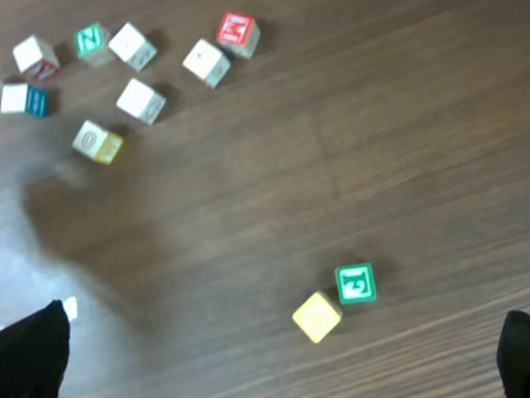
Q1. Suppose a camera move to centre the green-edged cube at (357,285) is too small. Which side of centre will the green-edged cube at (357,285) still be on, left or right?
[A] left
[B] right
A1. [B]

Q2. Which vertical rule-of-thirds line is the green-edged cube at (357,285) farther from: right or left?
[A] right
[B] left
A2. [B]

